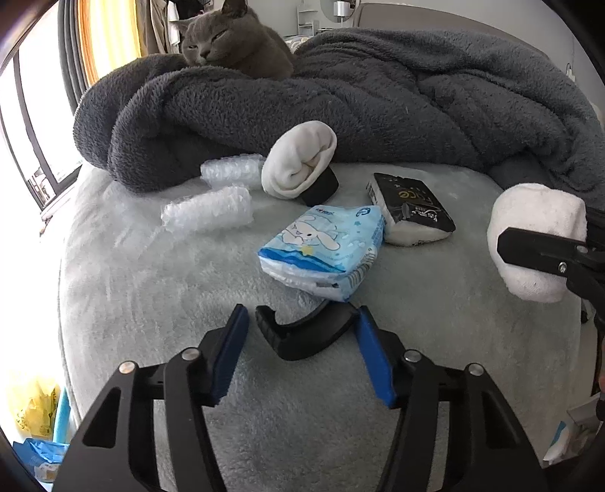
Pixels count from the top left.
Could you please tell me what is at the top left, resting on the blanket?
A grey cat
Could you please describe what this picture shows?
A gripper reaches over a bed scattered with small packs, rolled white items and a curved black object, while a grey cat rests by a heaped dark blanket.
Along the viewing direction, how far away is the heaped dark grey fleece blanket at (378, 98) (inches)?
8.4
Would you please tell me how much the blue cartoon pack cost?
Sorry, the photo doesn't show its price.
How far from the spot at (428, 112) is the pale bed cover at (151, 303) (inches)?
13.0
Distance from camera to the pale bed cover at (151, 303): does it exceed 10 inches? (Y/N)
N
